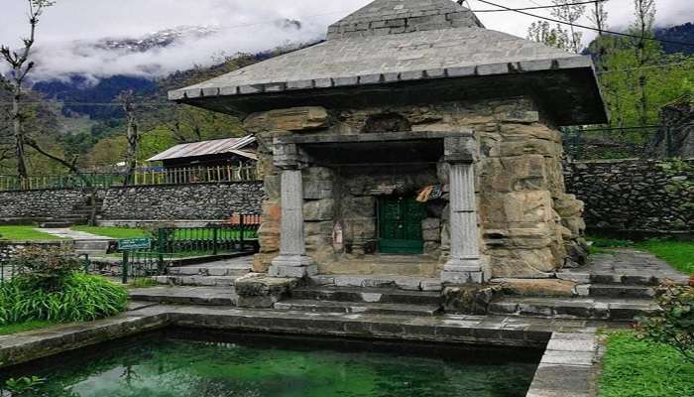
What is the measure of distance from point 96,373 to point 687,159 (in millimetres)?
14639

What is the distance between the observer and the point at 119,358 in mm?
7375

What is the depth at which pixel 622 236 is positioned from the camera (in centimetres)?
1606

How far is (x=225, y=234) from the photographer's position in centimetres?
1612

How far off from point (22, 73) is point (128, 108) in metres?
5.58

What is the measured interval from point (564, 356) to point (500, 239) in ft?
11.3

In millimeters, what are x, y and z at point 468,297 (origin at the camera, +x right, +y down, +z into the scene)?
(1557, 1265, 8039)

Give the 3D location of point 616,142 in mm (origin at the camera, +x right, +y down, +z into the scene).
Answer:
(10577, -2201, 24641)

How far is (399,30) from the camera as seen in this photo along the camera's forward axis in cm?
1103

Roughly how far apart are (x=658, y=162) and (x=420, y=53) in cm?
954

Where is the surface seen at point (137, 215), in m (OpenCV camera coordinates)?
(-9.29, 0.77, 27.78)

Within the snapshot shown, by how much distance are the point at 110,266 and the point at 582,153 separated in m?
15.6

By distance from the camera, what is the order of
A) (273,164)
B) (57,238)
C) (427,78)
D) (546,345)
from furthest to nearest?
(57,238) > (273,164) > (427,78) > (546,345)

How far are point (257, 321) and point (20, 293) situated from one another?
3195 millimetres

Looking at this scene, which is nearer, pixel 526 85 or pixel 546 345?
pixel 546 345

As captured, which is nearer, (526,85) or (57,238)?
(526,85)

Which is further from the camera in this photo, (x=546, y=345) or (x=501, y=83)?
(x=501, y=83)

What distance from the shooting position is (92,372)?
684 cm

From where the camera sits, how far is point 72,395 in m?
6.07

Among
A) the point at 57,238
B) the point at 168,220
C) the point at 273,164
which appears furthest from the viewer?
the point at 168,220

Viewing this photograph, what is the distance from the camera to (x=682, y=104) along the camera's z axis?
19.7 m

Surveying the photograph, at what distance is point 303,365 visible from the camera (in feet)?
22.6

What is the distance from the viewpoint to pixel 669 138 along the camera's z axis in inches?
675
